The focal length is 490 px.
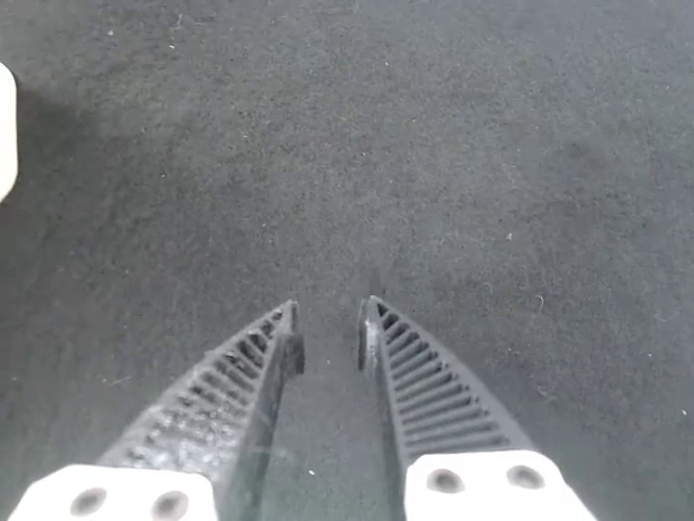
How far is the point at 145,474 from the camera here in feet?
0.259

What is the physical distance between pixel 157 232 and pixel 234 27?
9.9 cm

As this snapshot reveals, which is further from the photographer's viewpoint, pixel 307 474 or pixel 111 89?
pixel 111 89

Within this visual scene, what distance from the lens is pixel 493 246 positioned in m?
0.181

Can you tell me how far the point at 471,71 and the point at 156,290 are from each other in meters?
0.153

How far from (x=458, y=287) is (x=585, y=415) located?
0.057 m

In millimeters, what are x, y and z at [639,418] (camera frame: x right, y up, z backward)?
(97, -54, -161)

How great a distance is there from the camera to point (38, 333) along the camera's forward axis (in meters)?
0.172

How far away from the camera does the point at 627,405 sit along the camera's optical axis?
0.531ft

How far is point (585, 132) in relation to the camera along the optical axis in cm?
19.6

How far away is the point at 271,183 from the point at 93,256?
70mm

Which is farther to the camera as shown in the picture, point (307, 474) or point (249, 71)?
point (249, 71)

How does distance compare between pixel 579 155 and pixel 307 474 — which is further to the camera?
pixel 579 155

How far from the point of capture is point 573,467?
0.156 metres

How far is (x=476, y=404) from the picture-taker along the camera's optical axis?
95 millimetres

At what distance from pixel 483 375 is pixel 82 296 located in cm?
14.2

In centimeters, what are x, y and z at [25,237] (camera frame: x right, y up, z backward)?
(-11.7, 0.6, -18.4)

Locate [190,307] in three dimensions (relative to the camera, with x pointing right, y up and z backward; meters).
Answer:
(-0.053, -0.019, -0.175)

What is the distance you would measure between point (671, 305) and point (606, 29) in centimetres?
12.1

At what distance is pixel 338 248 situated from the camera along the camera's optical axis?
0.181m

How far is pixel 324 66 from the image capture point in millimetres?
209
